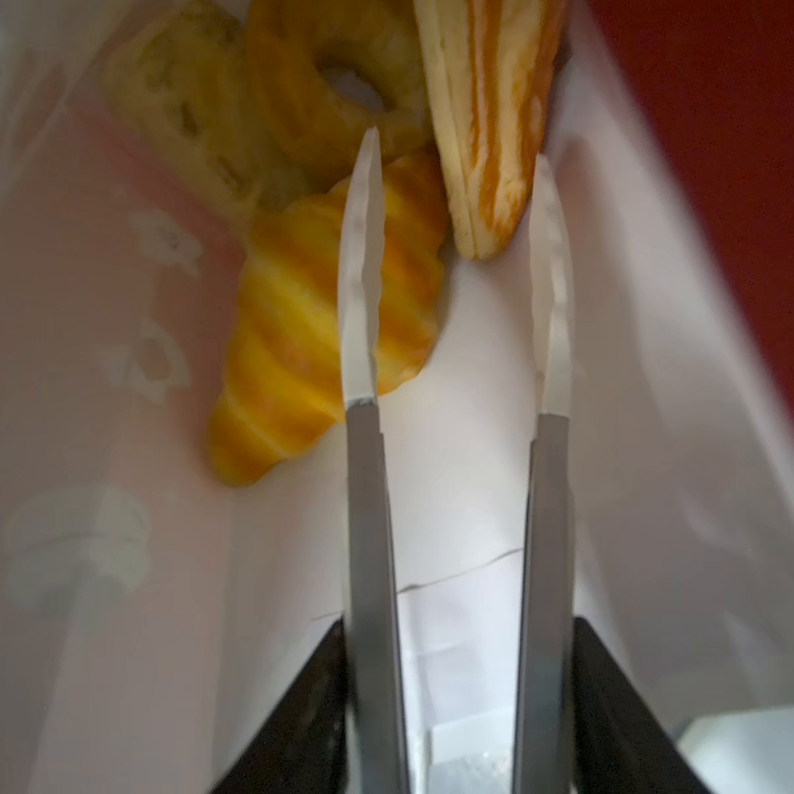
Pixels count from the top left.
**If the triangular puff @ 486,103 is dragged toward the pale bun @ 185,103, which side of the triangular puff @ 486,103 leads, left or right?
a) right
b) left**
b)

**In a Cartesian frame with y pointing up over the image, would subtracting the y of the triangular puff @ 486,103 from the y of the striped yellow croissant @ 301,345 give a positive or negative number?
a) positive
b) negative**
b)

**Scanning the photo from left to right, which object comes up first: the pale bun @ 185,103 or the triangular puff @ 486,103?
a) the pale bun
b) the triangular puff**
a)

